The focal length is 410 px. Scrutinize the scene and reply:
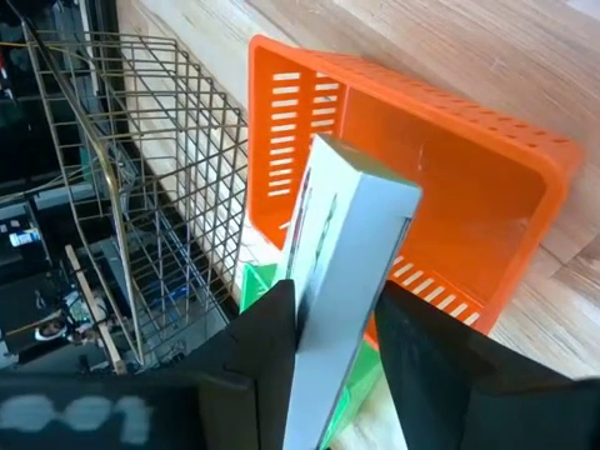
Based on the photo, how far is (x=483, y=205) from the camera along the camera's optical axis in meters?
0.182

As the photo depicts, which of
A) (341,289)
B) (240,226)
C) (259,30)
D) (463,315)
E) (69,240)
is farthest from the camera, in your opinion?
(69,240)

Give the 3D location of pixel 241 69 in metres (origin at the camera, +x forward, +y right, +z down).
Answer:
(0.315, -0.045, -0.121)

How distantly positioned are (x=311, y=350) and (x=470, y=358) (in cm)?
4.3

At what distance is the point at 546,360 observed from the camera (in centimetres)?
18.0

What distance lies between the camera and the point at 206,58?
356 millimetres

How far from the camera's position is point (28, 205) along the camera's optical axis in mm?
3811

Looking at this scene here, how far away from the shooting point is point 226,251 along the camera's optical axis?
17.90 inches

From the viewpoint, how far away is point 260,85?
0.672 feet

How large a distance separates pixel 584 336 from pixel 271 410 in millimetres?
156

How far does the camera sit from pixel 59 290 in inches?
135.45

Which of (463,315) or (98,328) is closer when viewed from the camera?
(463,315)

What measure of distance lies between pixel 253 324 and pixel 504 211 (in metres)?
0.140

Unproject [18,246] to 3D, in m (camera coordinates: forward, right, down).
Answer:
(3.559, -2.497, 0.194)

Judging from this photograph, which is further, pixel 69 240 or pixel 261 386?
pixel 69 240

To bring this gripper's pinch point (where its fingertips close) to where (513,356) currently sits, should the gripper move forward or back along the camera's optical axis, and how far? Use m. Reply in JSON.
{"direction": "back", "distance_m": 0.044}

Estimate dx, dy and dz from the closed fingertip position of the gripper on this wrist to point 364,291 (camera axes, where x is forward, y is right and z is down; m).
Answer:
(-0.016, 0.004, -0.005)

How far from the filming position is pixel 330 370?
0.102 metres

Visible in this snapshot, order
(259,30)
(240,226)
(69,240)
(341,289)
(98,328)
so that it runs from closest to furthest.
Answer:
(341,289), (259,30), (240,226), (98,328), (69,240)

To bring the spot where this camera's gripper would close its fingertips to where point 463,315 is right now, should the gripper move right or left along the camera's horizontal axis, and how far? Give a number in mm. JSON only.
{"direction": "right", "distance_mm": 66}

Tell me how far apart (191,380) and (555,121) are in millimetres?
162

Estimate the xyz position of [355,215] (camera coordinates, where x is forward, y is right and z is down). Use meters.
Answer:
(0.085, 0.012, -0.002)

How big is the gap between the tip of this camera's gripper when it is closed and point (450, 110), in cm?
7.8

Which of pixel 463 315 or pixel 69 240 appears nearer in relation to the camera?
pixel 463 315

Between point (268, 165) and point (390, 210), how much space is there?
0.155m

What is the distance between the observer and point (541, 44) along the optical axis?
0.474 ft

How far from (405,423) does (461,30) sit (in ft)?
0.504
